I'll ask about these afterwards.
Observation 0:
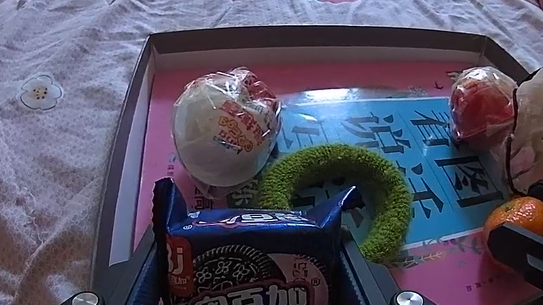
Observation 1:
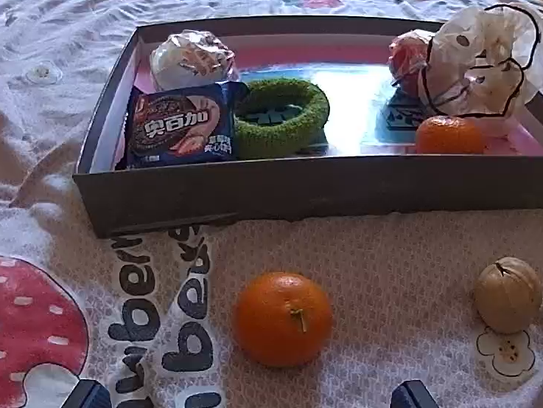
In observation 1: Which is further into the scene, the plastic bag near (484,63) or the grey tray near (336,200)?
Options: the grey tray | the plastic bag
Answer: the plastic bag
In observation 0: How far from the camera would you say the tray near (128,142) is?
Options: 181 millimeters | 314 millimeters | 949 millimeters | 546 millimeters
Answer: 181 millimeters
